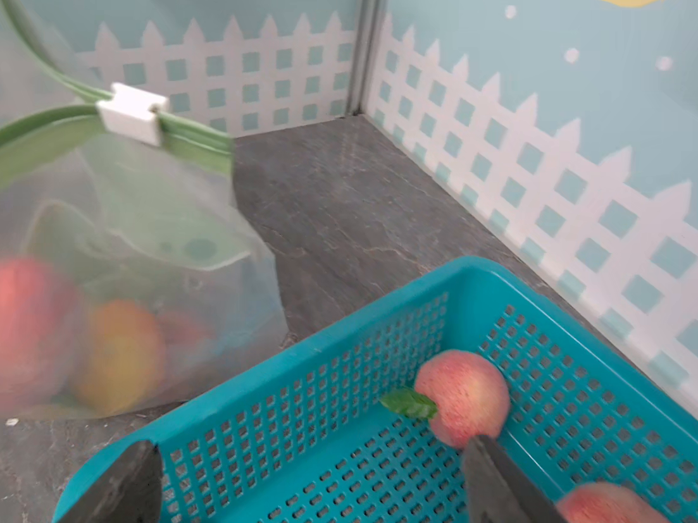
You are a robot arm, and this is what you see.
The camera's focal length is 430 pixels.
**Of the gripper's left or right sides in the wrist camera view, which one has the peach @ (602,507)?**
Right

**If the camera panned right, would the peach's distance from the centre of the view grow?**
No

